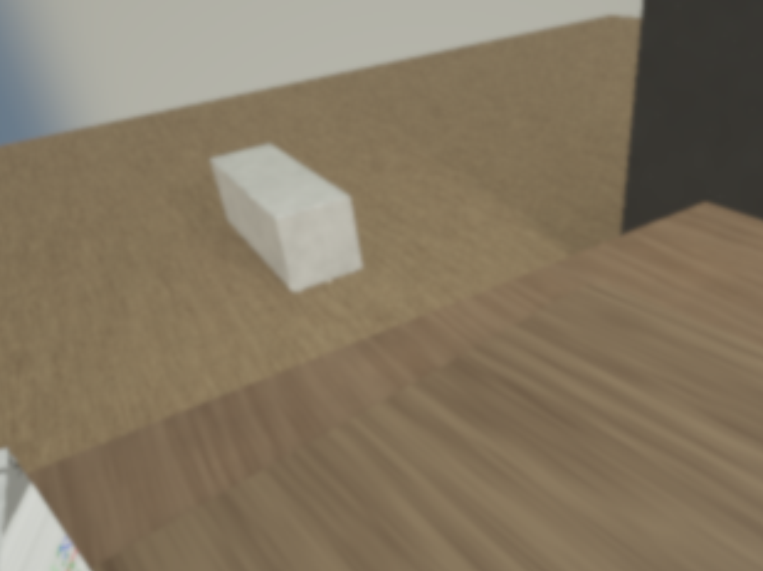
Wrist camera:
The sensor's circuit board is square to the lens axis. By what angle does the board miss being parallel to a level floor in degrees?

61 deg.

